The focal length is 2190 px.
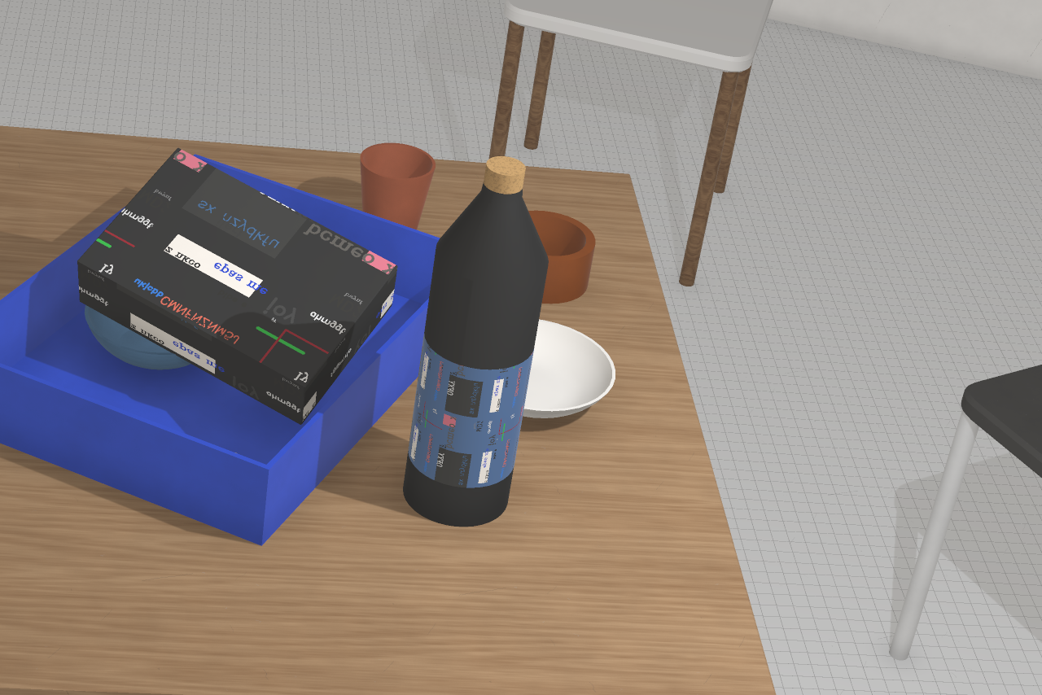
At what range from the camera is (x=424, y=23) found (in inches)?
186.97

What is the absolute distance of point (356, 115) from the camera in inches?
171.06

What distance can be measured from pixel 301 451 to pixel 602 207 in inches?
24.72

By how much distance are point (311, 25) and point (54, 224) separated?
8.660 feet

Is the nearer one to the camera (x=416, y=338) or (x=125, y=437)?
(x=125, y=437)

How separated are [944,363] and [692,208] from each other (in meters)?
0.620

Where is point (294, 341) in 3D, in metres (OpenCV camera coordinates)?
(-0.188, -0.005, 1.809)

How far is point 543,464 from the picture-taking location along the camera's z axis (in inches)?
73.49

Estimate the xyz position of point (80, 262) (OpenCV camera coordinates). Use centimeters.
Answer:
(-36.7, -7.1, 182.5)

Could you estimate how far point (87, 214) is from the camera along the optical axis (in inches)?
82.91

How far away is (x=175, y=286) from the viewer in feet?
5.984

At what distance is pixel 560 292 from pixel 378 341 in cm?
19.9

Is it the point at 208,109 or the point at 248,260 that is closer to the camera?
the point at 248,260

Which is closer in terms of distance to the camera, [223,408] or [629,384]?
[223,408]

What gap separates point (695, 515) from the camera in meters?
1.836

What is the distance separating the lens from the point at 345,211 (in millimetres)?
2035

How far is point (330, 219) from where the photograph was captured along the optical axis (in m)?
2.047
